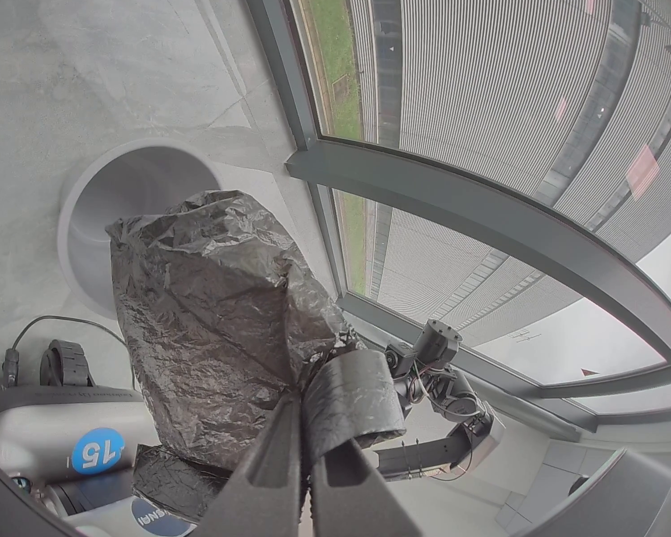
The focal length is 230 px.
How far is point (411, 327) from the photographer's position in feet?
5.72

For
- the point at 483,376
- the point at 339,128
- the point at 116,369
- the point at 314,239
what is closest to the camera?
the point at 116,369

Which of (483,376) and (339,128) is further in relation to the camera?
(483,376)

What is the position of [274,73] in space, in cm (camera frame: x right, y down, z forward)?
(-13.8, -50.0, 46.9)

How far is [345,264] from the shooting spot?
1492 mm

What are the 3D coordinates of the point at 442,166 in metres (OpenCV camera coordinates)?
(0.307, -0.285, 0.605)

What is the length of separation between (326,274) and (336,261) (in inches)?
5.16

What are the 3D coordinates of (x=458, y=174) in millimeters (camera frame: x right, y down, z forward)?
(346, -258, 593)

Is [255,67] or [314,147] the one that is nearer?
[255,67]

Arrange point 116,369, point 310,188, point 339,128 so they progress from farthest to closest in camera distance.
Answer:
point 310,188, point 339,128, point 116,369

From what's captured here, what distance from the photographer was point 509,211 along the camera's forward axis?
1.750 ft

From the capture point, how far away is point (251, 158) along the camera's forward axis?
1.807 feet

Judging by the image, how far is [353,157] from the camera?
0.65m

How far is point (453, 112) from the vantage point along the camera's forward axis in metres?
0.47

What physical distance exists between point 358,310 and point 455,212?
137.7 centimetres

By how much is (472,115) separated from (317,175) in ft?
1.43

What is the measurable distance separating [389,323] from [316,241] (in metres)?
1.02

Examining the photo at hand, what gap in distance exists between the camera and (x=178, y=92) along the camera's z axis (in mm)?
309

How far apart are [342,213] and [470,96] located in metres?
0.72

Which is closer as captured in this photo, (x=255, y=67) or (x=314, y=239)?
(x=255, y=67)

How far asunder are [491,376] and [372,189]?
1689mm

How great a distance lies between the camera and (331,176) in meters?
0.64

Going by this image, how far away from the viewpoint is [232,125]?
1.492 ft
